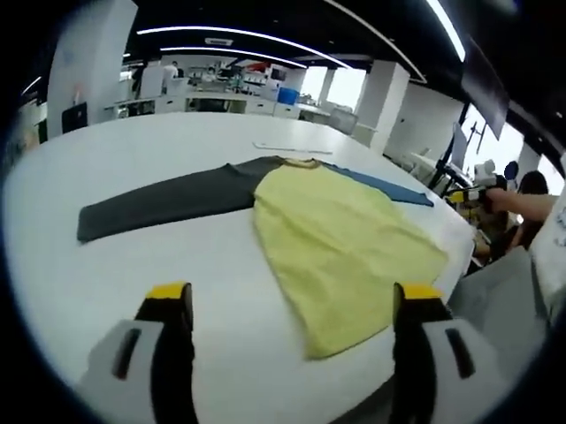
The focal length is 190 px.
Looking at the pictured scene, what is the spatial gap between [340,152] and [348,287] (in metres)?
0.618

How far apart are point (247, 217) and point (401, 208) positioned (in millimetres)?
397

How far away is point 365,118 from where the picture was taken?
12.942ft

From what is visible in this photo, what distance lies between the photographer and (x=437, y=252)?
12.03 inches

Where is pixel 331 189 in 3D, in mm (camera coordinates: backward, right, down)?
(-402, 89, -38)

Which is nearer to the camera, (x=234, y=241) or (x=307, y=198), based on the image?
(x=234, y=241)

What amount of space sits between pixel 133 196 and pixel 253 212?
21.9 centimetres

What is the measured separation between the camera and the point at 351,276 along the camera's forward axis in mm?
219

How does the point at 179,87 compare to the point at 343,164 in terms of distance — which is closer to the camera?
the point at 343,164

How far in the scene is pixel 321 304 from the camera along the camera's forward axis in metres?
0.179

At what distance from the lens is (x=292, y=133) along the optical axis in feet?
2.579

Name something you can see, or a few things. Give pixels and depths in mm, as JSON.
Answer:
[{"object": "thin flat white sheet", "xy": [292, 144], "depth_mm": 636}]

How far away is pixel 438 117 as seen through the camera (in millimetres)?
3224

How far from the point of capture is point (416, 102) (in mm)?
3614

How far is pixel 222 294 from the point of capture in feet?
0.546

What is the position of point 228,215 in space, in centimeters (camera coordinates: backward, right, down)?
(-26.6, -9.2, 1.4)

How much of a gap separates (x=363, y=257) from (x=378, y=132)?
4541 mm

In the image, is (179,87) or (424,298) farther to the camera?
(179,87)
